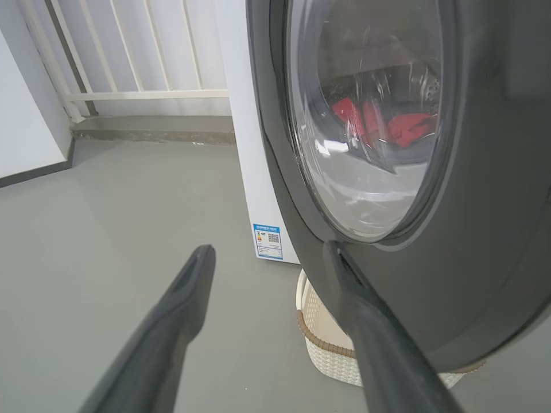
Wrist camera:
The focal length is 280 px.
[request] Who is nearer to the camera, point [73, 93] or point [112, 192]?
[reply] point [112, 192]
[request] Give an estimate of the distance between point [220, 374] and point [4, 71]. [feet] Digits only.
[reply] 4.5
[request] I want the one farther from the camera, point [220, 374] or point [90, 125].
[reply] point [90, 125]
[request] Give me the direct distance from point [196, 100] to point [73, 93]. [feet] Digits only.
[reply] 2.1
[request] How far does the camera sit from point [4, 71] in feet? Digits only.
[reply] 3.4
[request] How far is point [196, 100] from me, looking through this camera in feet? Digits only.
[reply] 4.5
[request] Can you estimate how far point [90, 125] is from point [131, 66] in feet? Digits only.
[reply] 1.5
